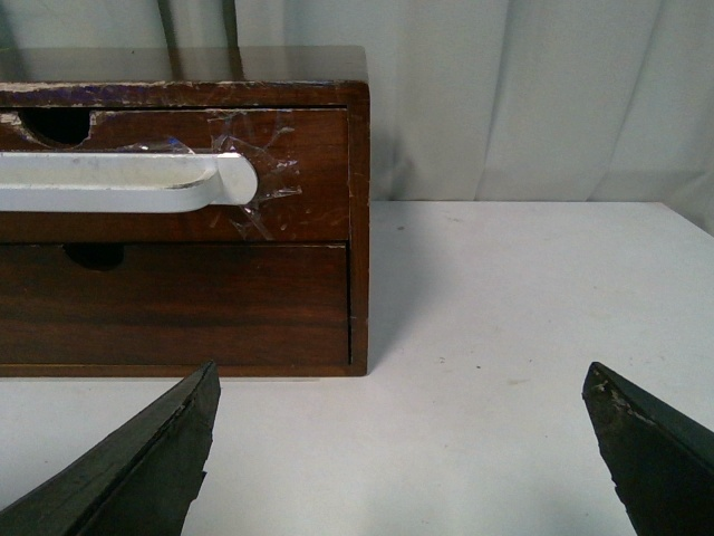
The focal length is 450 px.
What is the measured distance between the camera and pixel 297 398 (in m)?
0.327

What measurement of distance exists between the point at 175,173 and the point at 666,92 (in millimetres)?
579

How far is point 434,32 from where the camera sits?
497 millimetres

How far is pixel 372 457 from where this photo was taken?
285mm

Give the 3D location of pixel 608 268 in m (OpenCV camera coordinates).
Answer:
(0.276, -0.005, 0.486)

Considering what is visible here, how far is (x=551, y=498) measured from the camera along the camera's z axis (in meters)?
0.260

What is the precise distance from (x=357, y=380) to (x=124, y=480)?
281 millimetres

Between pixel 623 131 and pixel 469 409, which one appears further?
pixel 623 131

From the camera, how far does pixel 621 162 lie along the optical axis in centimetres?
59.0

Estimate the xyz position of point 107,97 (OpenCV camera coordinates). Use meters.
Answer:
(-0.134, -0.094, 0.236)

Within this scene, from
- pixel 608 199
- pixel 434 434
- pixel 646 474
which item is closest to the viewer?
pixel 646 474

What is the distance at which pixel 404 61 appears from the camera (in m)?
0.516

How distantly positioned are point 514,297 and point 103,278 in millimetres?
359

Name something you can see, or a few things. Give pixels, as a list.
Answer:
- dark wooden cabinet (222,65)

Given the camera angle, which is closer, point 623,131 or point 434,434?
point 434,434

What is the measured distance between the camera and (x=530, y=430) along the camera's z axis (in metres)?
0.303

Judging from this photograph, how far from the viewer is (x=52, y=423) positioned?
0.309 m

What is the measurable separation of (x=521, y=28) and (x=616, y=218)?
275 millimetres
